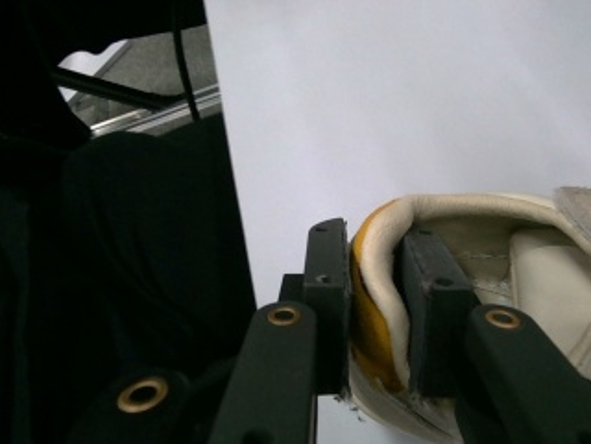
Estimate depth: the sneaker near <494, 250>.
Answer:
12.4 cm
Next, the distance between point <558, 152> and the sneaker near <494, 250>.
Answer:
7.8 cm
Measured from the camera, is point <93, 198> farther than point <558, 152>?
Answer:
Yes
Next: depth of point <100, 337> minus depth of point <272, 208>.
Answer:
7.1 cm
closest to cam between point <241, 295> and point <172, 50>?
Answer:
Point <241, 295>
